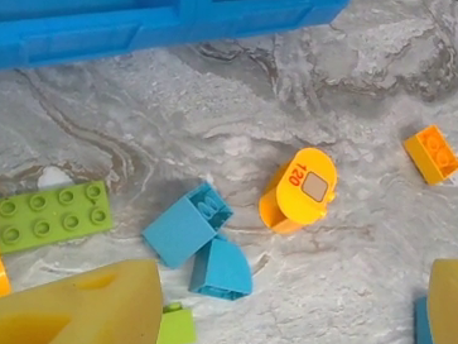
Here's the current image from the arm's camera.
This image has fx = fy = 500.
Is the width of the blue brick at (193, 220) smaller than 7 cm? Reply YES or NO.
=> YES.
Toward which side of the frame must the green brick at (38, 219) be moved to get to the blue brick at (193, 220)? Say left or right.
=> right
